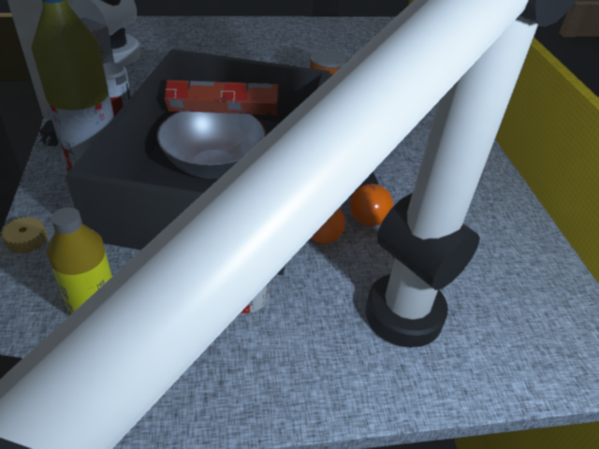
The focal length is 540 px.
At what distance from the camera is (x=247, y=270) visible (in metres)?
0.273

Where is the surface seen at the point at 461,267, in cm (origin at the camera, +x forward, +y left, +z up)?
(62.5, -18.9, -5.0)

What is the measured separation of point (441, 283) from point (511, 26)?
291mm

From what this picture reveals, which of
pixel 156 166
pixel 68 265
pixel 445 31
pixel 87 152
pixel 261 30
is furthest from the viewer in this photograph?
pixel 261 30

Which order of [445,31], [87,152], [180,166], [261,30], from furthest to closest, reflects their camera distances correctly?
1. [261,30]
2. [180,166]
3. [87,152]
4. [445,31]

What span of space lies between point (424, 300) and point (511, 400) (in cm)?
15.6

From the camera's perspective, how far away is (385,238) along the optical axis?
622mm

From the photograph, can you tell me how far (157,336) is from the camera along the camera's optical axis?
0.820ft

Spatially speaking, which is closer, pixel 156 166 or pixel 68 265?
pixel 68 265

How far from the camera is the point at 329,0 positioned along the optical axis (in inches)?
84.92

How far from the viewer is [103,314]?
24.9 centimetres

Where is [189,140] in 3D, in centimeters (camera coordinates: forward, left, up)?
(95.9, 19.7, 15.0)

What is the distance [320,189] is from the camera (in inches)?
11.58

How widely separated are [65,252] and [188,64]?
521 millimetres

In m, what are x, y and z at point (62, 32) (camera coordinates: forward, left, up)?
(0.705, 0.312, 0.253)

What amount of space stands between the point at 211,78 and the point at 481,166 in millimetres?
638

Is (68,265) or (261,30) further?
(261,30)

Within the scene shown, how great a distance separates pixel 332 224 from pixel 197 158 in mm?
304

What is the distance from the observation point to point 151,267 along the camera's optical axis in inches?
10.26

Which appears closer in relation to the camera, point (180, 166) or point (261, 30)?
point (180, 166)

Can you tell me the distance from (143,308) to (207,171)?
0.618 m

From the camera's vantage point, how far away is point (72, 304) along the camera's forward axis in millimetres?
661

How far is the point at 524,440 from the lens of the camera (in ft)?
3.324
